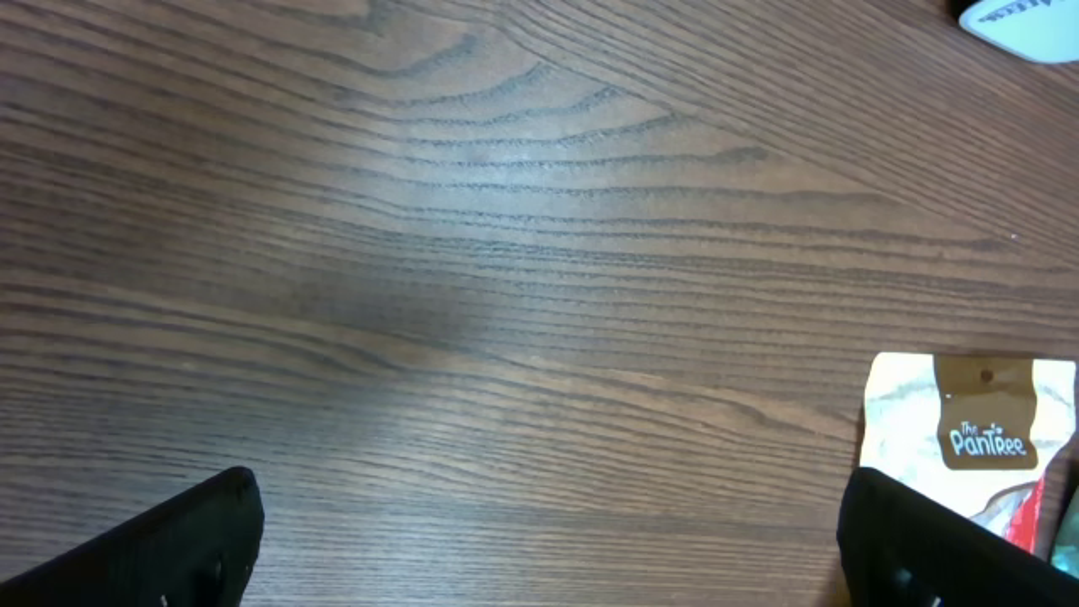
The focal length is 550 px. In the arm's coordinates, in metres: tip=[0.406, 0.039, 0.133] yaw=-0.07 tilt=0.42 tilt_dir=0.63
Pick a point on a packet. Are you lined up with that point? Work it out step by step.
Packet: at (968, 413)
Spot straight below the gripper: (430, 323)
Offset right in the picture ~ 0.311 m
Offset up in the picture ~ -0.071 m
Picture right, in the arm's axes = (cos(yaw), sin(yaw)) = (cos(-0.07), sin(-0.07)) = (0.998, -0.070)
Picture up, in the arm's axes = (-sin(yaw), cos(yaw)) = (0.070, 0.998)
Move = offset right * picture right + offset up * picture up = 0.311 * (0.998, -0.070) + (-0.071) * (0.070, 0.998) = (0.305, -0.093) m
Goal = tip + move = (0.406, 0.039) + (0.305, -0.093) = (0.711, -0.054) m
Distance to move = sqrt(0.305**2 + (-0.093)**2) = 0.319 m
Lined up (within 0.02 m)? 0.319 >= 0.02, so no
